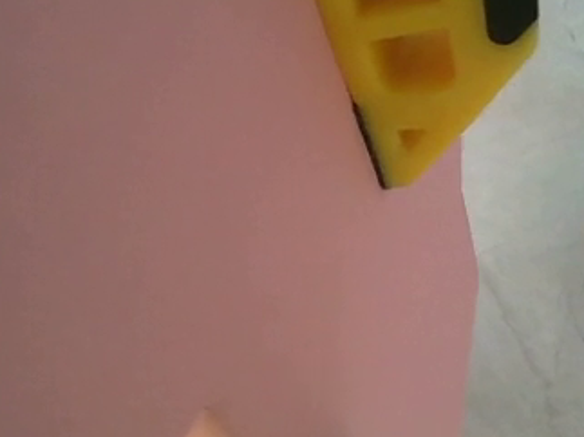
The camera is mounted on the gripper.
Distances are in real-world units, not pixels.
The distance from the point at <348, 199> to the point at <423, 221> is 50 millimeters.
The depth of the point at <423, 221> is 146 millimeters.
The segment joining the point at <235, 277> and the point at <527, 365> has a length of 264 millimeters.
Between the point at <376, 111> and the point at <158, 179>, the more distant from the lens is the point at <376, 111>.
